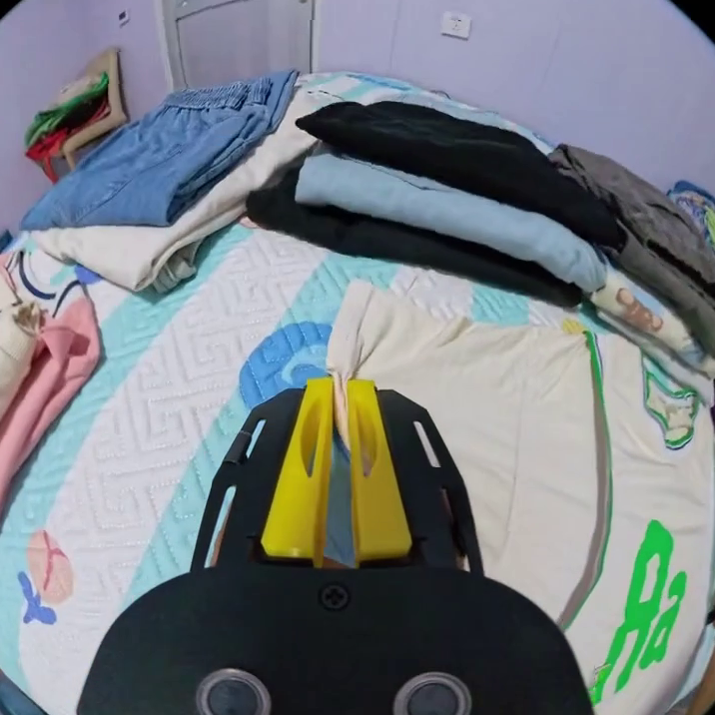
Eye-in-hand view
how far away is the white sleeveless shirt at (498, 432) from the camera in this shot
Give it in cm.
Looking through the camera, the white sleeveless shirt at (498, 432) is about 17.4 cm away.

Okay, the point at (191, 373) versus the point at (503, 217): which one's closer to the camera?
From the camera's viewpoint, the closer of the point at (191, 373) and the point at (503, 217) is the point at (191, 373).

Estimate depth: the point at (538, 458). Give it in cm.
By my estimate, the point at (538, 458) is 16.6 cm from the camera.

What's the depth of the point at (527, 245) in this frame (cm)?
The point at (527, 245) lies at roughly 22.2 cm from the camera.

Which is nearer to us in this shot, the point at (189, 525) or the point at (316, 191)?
Weighing the point at (189, 525) against the point at (316, 191) for camera distance, the nearer is the point at (189, 525).

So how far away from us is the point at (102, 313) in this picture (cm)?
Looking through the camera, the point at (102, 313) is about 17.9 cm away.

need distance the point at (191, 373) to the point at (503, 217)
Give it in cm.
Between the point at (191, 373) and the point at (503, 217), the distance is 28.4 cm.

